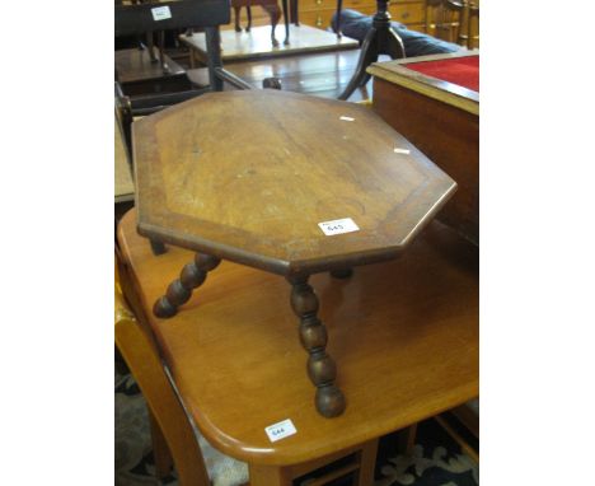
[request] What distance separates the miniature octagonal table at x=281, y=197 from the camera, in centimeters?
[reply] about 136.9 centimeters
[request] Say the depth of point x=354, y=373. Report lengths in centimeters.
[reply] about 147.1 centimeters
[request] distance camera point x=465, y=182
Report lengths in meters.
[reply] about 1.762 meters
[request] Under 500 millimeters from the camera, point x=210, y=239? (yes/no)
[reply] no
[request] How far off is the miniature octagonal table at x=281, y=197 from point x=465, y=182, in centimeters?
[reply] about 55.5 centimeters
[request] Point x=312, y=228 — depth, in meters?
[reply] about 1.290 meters
